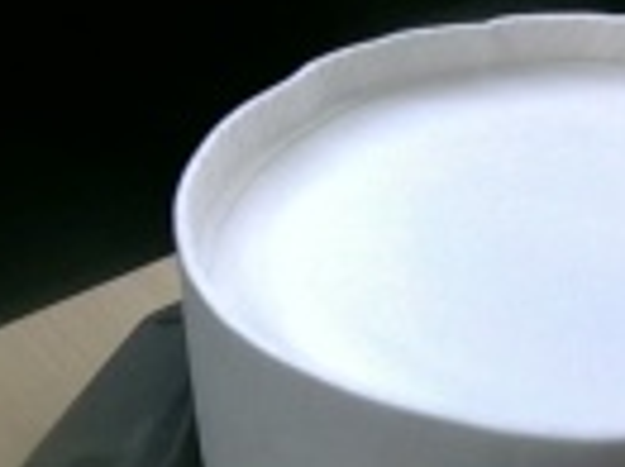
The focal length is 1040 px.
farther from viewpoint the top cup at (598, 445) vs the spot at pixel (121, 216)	spot at pixel (121, 216)
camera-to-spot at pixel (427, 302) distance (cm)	7.3
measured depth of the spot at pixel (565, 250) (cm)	7.5
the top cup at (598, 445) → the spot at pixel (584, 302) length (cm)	1.9
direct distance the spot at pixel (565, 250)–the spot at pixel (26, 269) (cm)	81.0
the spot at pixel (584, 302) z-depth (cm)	7.0
